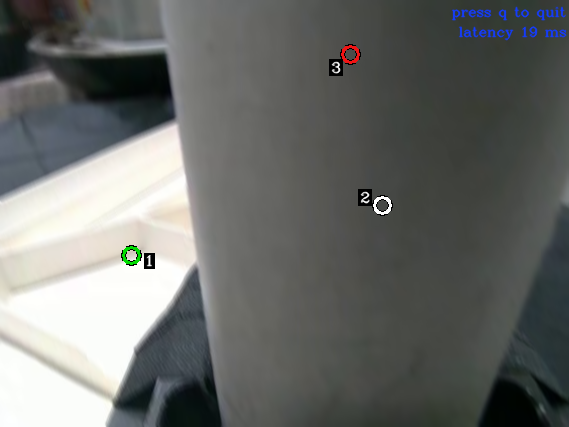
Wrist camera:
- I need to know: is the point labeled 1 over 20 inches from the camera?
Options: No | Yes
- No
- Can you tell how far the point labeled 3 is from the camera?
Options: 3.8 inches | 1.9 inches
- 1.9 inches
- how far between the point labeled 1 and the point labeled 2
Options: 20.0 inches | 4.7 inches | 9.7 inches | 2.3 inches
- 9.7 inches
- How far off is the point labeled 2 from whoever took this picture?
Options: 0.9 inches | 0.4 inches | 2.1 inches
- 2.1 inches
